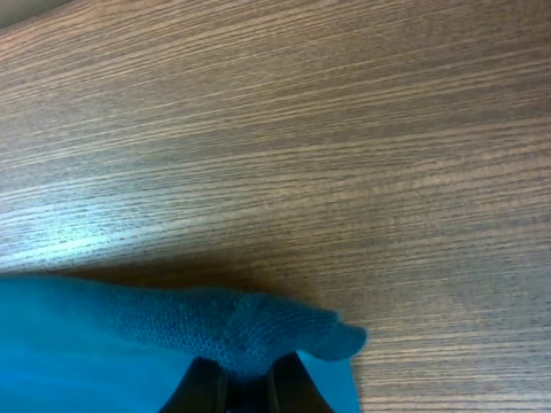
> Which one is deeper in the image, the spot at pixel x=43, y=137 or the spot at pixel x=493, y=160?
The spot at pixel x=43, y=137.
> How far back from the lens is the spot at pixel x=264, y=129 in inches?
7.5in.
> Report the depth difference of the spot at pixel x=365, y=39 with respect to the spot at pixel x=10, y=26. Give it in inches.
-1.3in.
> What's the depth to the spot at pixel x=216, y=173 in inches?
7.7in.
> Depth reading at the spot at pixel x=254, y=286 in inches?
7.5in.
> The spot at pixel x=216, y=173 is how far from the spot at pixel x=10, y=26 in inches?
6.4in.
